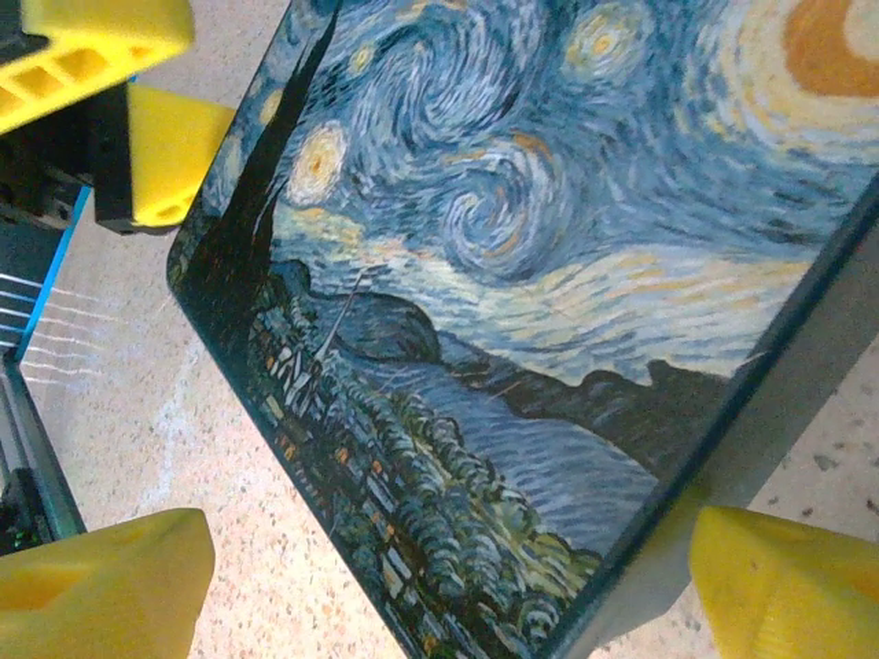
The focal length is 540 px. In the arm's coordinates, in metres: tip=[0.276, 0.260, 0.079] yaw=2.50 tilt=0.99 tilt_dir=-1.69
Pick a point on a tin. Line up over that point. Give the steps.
Tin: pixel (550, 273)
Going straight down, the gripper lands at: (449, 534)
Gap right in the picture ~ 0.025 m
Gap up in the picture ~ 0.040 m
Picture right, in the arm's axes = (cos(yaw), sin(yaw)) = (cos(2.50), sin(2.50)) = (-0.801, 0.598)
Picture up, in the arm's axes = (-sin(yaw), cos(yaw)) = (-0.598, -0.801)
Move = gap right * picture right + gap up * picture up = 0.025 * (-0.801, 0.598) + 0.040 * (-0.598, -0.801) = (-0.044, -0.017) m
Goal = tip + move = (0.276, 0.260) + (-0.044, -0.017) = (0.232, 0.243) m
Distance to move = sqrt((-0.044)**2 + (-0.017)**2) = 0.047 m
Lined up before the move (within 0.02 m)? 0.047 >= 0.02, so no
